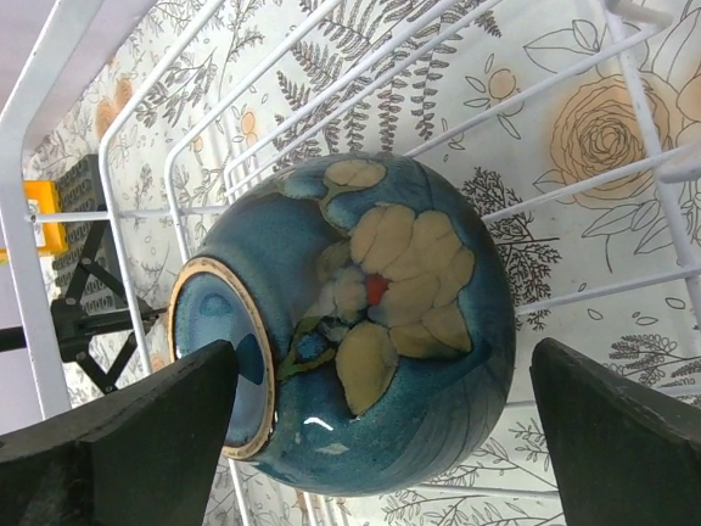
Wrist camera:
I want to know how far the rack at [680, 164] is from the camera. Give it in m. 0.151
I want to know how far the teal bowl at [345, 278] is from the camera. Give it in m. 0.132
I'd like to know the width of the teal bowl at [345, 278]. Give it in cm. 8.1
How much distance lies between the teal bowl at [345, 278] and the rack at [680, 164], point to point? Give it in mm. 103
